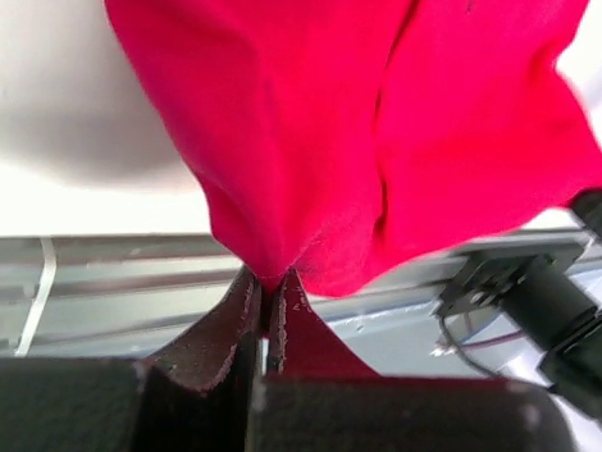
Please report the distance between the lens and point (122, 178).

Maybe 17.3 centimetres.

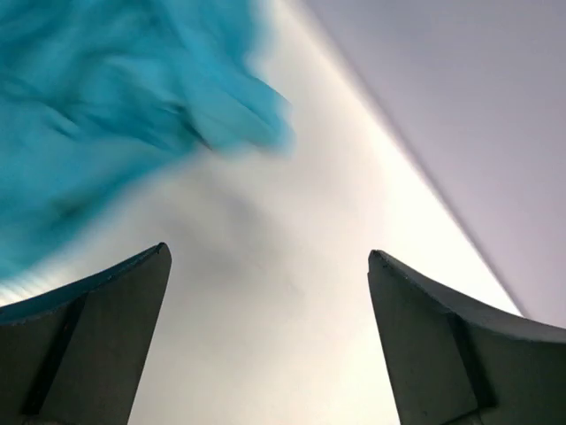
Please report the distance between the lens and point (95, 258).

Maybe 25.6 centimetres.

